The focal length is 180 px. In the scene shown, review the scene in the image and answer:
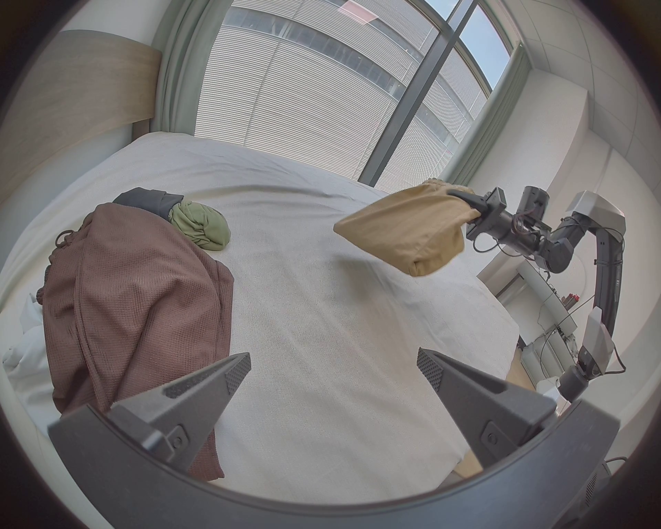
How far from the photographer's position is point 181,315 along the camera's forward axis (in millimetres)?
165

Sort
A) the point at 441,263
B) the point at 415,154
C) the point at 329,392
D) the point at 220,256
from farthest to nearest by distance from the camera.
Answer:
the point at 415,154, the point at 220,256, the point at 441,263, the point at 329,392

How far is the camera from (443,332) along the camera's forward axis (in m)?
0.395

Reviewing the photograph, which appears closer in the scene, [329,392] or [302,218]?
[329,392]

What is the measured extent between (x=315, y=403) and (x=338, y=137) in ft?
4.931

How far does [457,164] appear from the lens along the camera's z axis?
139.6cm

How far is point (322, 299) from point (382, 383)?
0.173m

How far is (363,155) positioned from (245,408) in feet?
5.426

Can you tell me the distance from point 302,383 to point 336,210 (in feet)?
1.859

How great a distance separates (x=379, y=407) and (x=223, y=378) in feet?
0.791

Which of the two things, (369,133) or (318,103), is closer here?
(318,103)

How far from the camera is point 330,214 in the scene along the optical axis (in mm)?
587

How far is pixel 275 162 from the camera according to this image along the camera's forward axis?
83.8 centimetres

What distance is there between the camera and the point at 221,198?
396 millimetres

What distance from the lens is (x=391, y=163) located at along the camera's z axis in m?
1.380

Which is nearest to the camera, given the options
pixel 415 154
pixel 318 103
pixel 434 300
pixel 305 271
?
pixel 305 271

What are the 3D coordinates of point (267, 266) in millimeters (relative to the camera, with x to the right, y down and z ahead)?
(-117, 2, 317)

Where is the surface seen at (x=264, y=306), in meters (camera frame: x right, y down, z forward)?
(-0.101, 0.063, 0.259)

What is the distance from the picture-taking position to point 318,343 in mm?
252

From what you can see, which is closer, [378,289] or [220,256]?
[220,256]

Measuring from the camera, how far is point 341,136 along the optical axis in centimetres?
117.1

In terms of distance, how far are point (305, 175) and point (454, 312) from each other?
872 millimetres

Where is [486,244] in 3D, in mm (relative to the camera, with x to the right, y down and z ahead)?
(1652, -220, 1512)
